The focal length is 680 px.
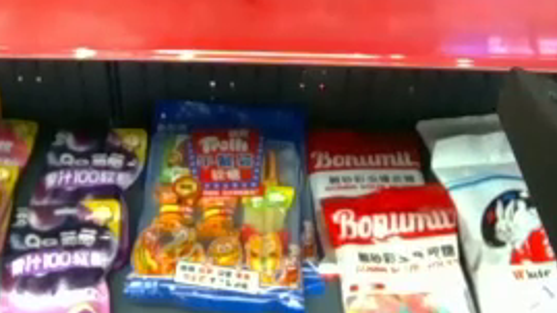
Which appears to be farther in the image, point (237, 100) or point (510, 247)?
point (237, 100)

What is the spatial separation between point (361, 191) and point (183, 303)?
0.668 feet

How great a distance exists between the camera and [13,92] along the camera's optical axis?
0.725m

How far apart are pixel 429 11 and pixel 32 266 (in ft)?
1.496

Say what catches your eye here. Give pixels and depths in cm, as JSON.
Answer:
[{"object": "snack packets", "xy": [216, 222], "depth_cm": 63.7}]

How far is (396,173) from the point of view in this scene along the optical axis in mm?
697

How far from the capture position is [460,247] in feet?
2.165

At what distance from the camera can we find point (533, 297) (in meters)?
0.637

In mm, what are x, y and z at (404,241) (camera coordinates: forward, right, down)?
(639, 111, 76)

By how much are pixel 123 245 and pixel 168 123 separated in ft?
0.464

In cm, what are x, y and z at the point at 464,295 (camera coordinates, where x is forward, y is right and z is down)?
(63.1, 16.1, 12.1)

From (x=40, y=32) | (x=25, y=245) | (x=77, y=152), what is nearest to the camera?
(x=40, y=32)

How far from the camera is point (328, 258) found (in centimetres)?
64.1

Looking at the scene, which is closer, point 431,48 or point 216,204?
point 431,48

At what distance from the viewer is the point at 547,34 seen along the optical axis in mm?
300

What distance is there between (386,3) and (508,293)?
423mm

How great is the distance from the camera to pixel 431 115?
778 millimetres

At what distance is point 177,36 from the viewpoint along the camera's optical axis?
0.285 m
